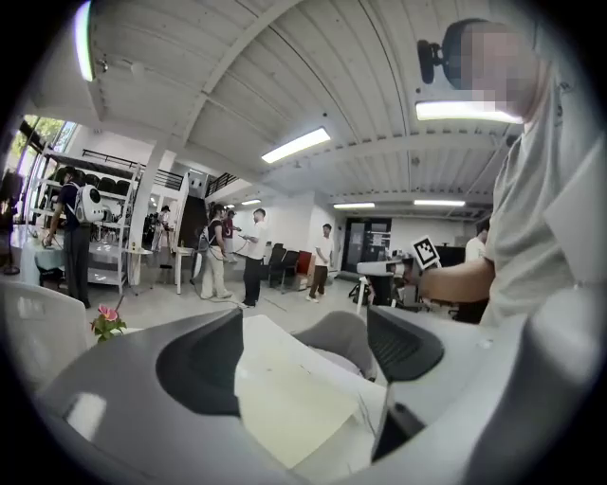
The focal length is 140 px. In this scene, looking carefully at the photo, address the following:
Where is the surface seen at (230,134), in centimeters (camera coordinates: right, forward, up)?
(-134.8, 202.8, 188.7)

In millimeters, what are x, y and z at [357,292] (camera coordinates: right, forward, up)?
(1177, 3085, -1215)

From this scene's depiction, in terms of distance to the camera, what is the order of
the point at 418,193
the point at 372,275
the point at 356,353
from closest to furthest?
the point at 372,275, the point at 356,353, the point at 418,193

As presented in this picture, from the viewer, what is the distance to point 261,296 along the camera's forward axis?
271.7 cm

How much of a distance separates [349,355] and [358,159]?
2867 mm

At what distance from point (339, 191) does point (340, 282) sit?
3014mm

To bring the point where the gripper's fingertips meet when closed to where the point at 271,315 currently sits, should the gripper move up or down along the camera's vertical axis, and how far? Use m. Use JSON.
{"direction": "down", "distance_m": 1.127}

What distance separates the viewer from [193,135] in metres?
1.932

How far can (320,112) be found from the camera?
4.895ft

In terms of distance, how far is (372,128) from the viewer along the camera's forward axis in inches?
62.16

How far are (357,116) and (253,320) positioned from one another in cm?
236.5

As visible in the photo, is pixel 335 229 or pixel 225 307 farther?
pixel 335 229

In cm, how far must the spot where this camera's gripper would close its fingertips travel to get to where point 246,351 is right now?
48.6

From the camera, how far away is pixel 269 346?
0.450 m

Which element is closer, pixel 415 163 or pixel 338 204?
pixel 415 163

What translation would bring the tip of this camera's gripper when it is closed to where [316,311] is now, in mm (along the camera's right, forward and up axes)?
(174, 2310, -1244)

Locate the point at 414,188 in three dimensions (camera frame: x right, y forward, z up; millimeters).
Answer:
(2620, 2832, 1259)

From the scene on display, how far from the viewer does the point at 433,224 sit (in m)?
3.920

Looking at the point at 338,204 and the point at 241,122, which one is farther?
the point at 338,204

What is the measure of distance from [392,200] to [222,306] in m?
4.437

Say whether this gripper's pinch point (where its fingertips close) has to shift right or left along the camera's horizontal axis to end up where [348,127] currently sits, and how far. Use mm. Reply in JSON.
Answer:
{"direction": "right", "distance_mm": 595}

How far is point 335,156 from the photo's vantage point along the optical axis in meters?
2.222

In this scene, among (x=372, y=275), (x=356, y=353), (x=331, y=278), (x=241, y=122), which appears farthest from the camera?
(x=331, y=278)

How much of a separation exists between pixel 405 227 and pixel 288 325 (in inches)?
192.25

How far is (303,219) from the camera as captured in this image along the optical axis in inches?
161.45

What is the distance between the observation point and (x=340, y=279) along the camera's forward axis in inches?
204.24

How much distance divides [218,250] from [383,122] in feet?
10.277
